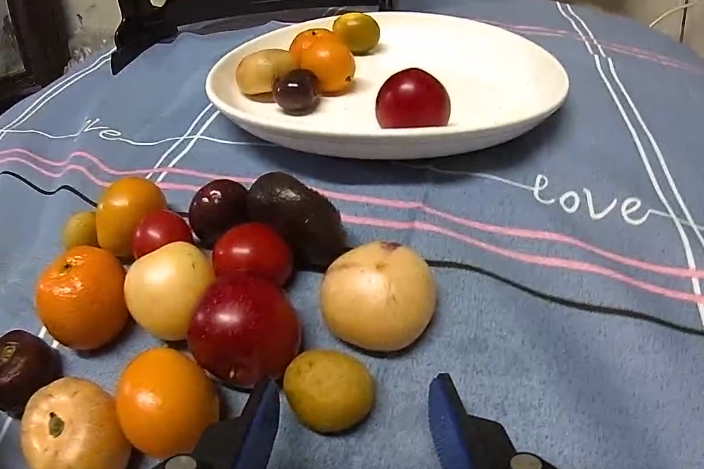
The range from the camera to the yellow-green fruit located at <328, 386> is 12.2 cm.
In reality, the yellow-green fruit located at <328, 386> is 2.6 cm wide.
